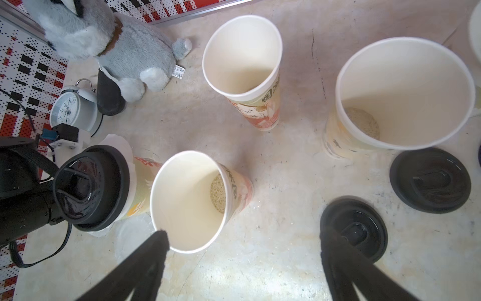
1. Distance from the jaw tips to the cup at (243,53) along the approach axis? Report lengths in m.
0.187 m
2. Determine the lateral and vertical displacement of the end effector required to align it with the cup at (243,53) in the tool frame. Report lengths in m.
0.001 m left / 0.092 m up
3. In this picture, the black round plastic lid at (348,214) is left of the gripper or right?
right
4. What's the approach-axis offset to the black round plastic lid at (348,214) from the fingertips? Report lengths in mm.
126 mm
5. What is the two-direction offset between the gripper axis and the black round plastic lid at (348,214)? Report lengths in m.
0.160 m right / 0.111 m down
